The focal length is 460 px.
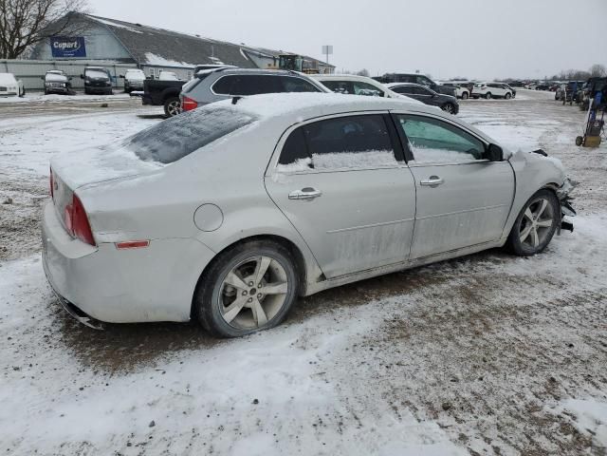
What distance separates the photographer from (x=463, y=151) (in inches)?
153

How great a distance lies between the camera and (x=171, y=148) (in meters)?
3.08

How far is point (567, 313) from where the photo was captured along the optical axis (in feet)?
11.6

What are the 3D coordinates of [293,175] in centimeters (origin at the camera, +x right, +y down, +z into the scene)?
(-7, -34, 302)

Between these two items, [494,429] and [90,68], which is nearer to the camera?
[494,429]

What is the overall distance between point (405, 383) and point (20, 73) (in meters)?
36.1

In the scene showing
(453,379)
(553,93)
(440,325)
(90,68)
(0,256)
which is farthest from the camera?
(553,93)

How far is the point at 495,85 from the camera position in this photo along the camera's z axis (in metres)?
42.4

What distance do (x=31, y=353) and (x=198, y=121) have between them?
6.22ft

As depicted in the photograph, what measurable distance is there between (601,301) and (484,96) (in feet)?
142

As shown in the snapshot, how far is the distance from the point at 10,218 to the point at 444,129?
15.6 ft

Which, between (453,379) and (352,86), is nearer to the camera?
(453,379)

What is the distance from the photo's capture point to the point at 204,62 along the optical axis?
50656mm

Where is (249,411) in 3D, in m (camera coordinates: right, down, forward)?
(-0.28, 0.96, 2.41)

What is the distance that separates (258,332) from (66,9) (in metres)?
47.6

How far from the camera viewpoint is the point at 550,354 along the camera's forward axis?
9.75 ft

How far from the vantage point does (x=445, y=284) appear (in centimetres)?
395

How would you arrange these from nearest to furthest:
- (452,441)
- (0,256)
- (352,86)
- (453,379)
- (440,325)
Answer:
(452,441) < (453,379) < (440,325) < (0,256) < (352,86)

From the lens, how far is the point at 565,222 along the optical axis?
500cm

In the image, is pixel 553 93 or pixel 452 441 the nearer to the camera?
pixel 452 441

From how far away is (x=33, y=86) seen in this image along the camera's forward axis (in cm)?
3166

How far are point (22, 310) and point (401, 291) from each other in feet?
9.39

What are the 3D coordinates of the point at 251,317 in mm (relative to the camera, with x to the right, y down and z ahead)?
(-349, 605, 3123)
